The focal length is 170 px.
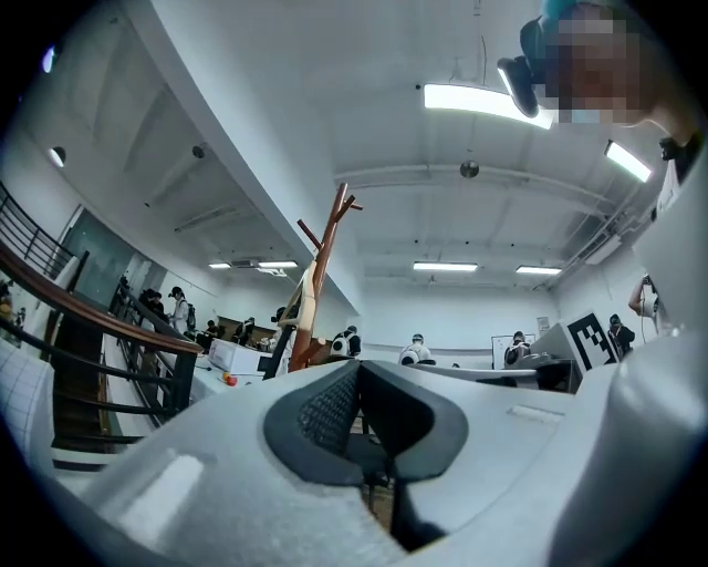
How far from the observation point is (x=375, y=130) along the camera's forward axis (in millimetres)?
1635

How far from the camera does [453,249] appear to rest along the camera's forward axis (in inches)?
123.81

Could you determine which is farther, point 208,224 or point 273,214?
point 208,224

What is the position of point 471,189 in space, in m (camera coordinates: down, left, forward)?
(-1.350, -1.720, 2.002)

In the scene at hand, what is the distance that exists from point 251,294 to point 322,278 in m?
5.913

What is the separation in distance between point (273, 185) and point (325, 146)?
1229mm

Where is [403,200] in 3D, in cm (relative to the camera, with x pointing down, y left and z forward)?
(-128.2, -76.2, 247.3)

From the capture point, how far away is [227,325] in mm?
4876

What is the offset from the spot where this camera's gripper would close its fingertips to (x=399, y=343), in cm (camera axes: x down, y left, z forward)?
(146.4, -105.7, 369.9)

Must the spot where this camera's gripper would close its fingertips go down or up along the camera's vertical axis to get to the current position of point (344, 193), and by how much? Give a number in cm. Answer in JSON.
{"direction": "up", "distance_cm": 35.4}

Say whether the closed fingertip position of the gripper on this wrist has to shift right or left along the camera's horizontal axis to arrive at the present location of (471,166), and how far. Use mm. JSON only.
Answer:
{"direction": "right", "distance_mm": 1103}

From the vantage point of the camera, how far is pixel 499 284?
356.6 centimetres

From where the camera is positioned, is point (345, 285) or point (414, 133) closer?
point (414, 133)

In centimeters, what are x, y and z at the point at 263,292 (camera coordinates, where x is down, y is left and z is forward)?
(39.4, 301.3, 507.6)

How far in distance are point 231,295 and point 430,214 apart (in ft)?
21.848

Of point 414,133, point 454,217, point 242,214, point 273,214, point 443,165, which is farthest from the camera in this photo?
point 242,214

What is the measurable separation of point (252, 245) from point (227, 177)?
2.048 metres

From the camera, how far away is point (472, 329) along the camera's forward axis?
354.4cm

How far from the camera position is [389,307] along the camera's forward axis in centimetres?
419.6

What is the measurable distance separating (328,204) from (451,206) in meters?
1.949

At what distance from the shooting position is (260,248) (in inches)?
162.47

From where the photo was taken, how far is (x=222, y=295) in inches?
210.81

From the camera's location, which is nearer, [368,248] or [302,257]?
[302,257]

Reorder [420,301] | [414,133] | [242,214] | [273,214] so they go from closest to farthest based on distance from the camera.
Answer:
[273,214] → [414,133] → [242,214] → [420,301]

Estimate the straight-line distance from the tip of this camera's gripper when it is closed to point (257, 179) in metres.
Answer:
1.383

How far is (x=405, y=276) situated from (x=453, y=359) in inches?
92.64

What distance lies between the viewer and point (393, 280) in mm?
4249
